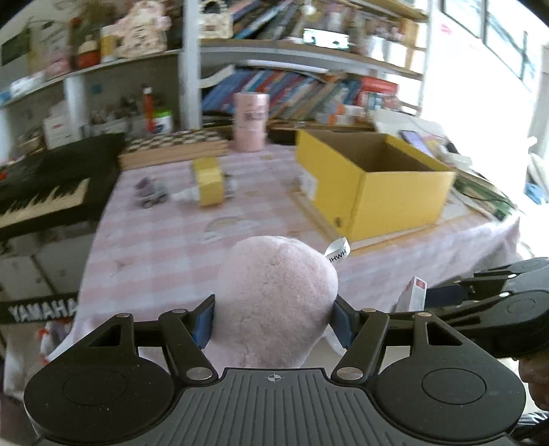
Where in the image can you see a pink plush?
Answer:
(275, 302)
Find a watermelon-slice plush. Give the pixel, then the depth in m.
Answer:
Watermelon-slice plush not visible
